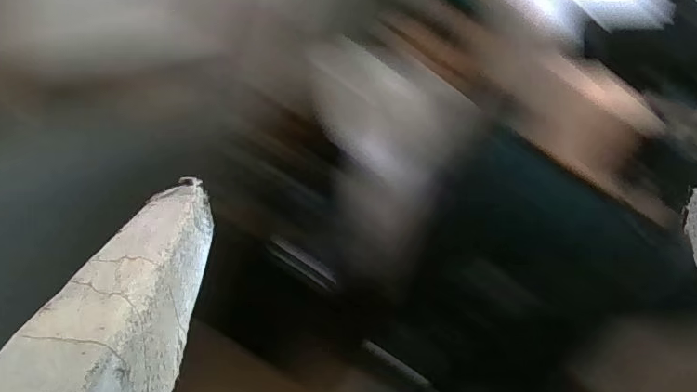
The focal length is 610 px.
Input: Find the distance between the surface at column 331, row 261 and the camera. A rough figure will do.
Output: 4 ft
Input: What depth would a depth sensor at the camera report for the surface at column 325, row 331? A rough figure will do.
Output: 4 ft
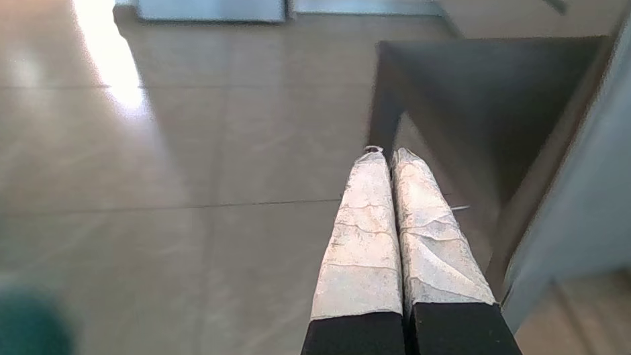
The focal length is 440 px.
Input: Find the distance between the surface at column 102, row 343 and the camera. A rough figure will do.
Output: 3 ft
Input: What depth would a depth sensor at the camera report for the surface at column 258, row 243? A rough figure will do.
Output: 3 ft
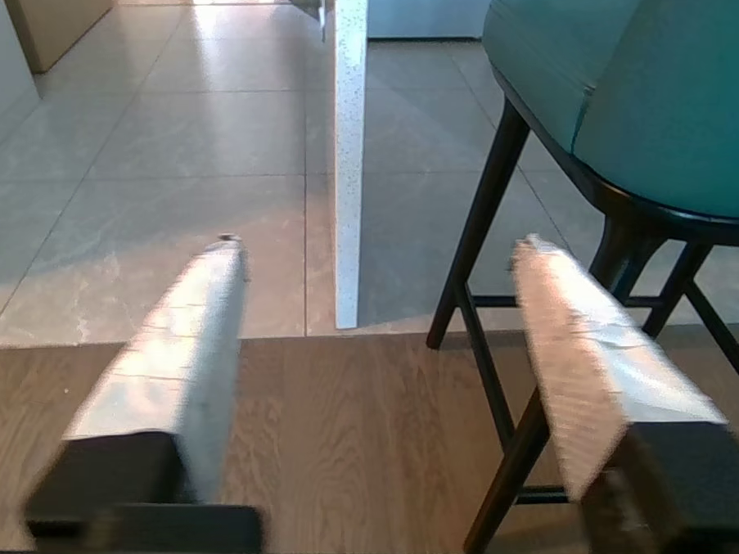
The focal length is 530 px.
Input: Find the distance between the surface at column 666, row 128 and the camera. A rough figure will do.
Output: 1 ft
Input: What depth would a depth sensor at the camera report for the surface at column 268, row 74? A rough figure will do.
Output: 6 ft
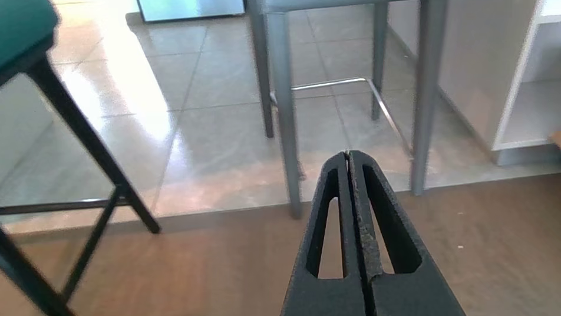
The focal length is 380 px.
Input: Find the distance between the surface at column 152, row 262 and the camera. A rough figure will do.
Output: 3 ft
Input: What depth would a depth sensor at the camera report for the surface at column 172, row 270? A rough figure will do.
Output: 3 ft
